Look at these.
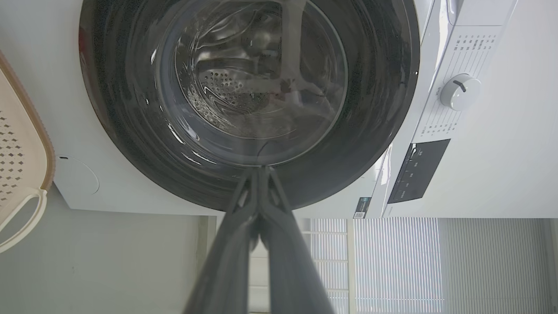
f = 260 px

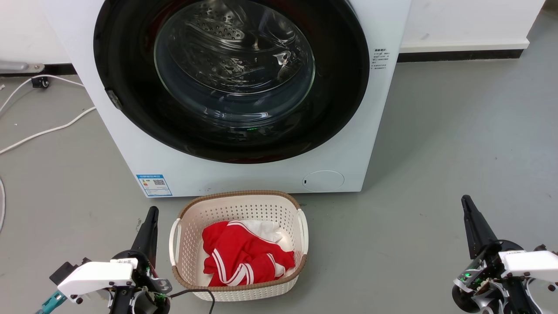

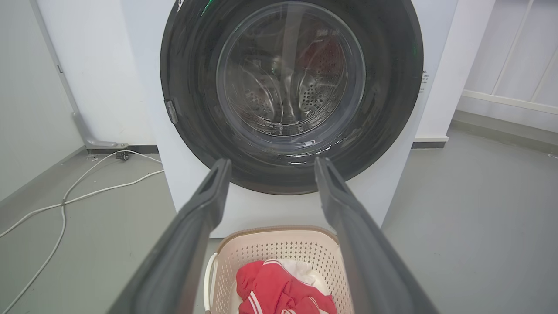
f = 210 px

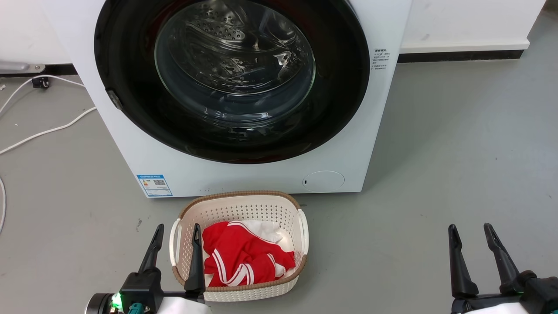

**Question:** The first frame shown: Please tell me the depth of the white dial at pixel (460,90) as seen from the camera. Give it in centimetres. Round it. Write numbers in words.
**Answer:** forty-three centimetres

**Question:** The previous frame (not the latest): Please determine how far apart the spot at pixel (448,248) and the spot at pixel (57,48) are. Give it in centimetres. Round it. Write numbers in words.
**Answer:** one hundred seventy-one centimetres

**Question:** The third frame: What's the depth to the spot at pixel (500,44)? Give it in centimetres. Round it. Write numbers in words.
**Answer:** one hundred twenty-six centimetres

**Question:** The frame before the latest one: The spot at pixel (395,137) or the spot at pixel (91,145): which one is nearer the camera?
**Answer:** the spot at pixel (395,137)

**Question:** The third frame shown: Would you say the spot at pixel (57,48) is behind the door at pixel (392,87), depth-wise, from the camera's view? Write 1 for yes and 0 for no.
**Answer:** 1

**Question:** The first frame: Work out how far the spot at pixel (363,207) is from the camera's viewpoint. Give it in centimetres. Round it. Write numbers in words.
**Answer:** fifty-eight centimetres

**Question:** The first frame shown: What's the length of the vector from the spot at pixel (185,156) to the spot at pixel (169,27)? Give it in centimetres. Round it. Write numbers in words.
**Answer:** twenty-two centimetres

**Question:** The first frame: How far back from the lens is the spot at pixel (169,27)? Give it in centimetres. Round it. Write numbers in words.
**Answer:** thirty-seven centimetres

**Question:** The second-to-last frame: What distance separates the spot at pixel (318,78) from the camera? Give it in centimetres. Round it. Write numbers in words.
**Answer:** forty-seven centimetres

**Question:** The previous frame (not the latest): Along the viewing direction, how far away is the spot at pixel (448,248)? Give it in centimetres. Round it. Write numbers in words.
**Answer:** sixty-six centimetres

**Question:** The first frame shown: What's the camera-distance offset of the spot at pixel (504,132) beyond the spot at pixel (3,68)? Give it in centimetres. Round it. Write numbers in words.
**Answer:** nineteen centimetres

